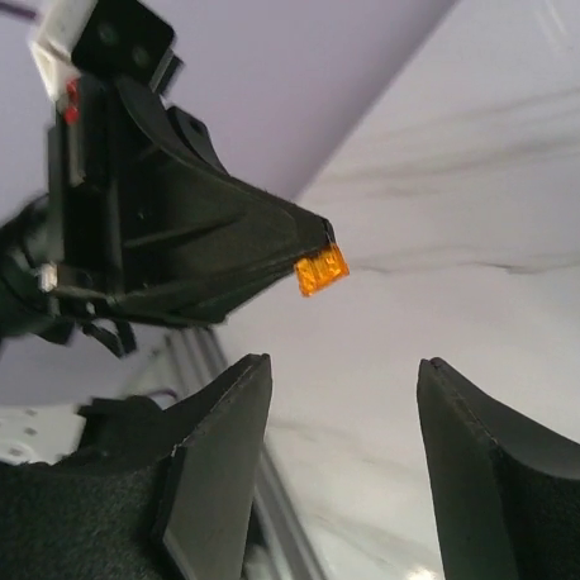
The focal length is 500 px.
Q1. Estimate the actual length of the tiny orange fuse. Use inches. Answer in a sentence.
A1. The overall length of the tiny orange fuse works out to 0.7 inches.

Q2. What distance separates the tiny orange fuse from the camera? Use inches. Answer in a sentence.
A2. Measured from the camera, the tiny orange fuse is 6.7 inches away.

